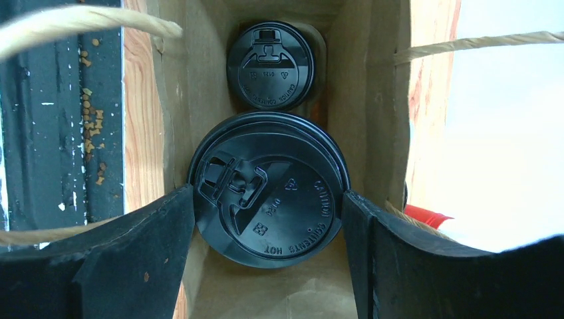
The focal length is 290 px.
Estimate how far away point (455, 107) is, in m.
0.688
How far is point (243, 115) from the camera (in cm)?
14.0
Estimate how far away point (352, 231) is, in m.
0.122
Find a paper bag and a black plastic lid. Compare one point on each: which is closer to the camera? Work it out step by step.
Paper bag: at (233, 292), depth: about 17.2 cm
Black plastic lid: at (269, 179), depth: about 14.2 cm
Depths: 14.2 < 17.2
Answer: black plastic lid
